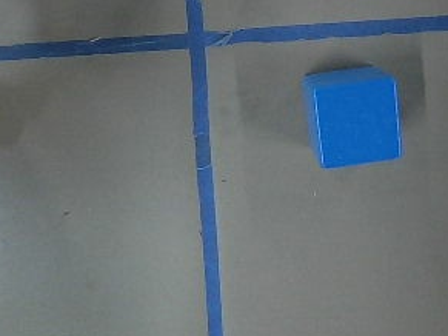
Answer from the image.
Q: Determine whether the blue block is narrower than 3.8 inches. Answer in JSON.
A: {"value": true}
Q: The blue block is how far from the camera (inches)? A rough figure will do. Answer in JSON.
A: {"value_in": 16}
